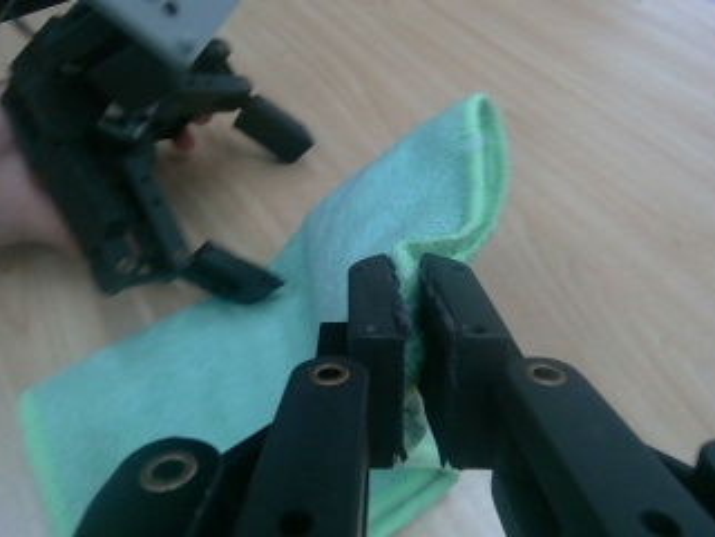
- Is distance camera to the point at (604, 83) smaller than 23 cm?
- No.
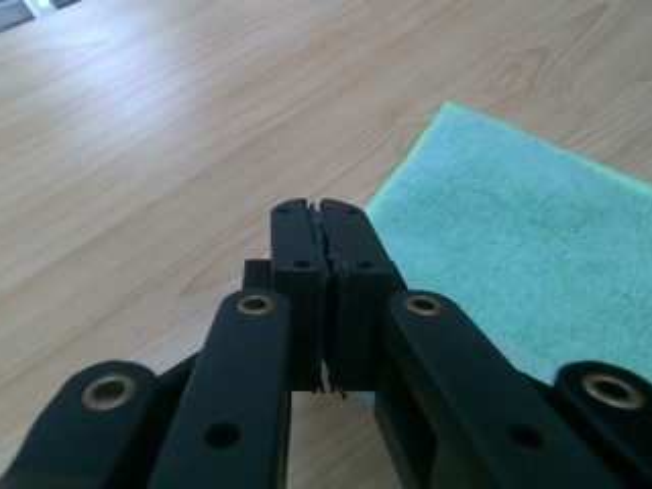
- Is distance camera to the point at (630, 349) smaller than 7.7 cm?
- No.
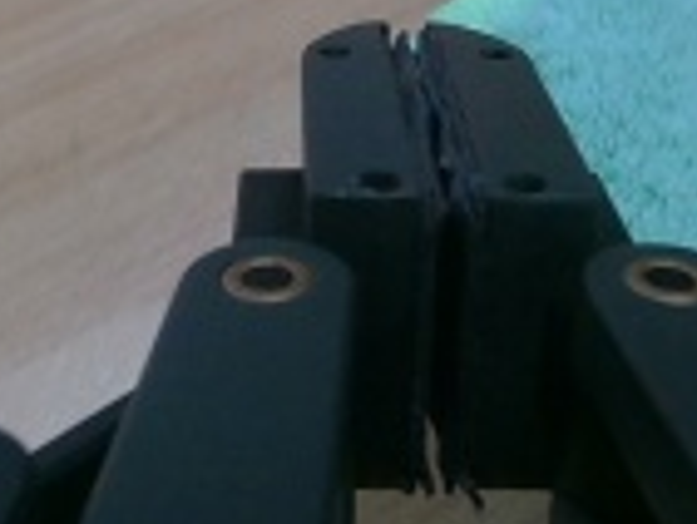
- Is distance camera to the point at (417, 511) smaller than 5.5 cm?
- No.
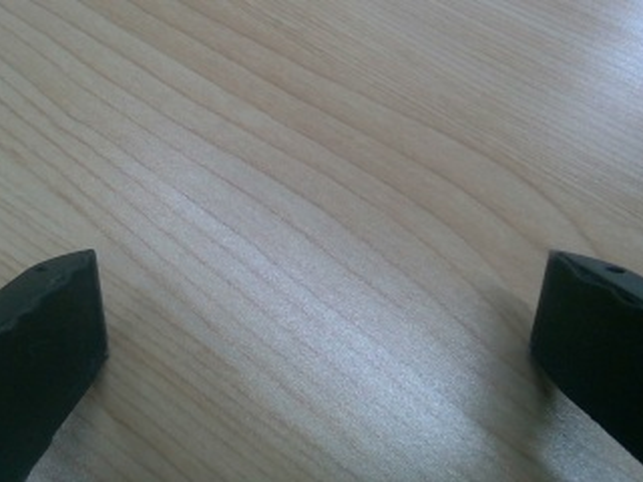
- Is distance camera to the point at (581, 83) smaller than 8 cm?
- No.
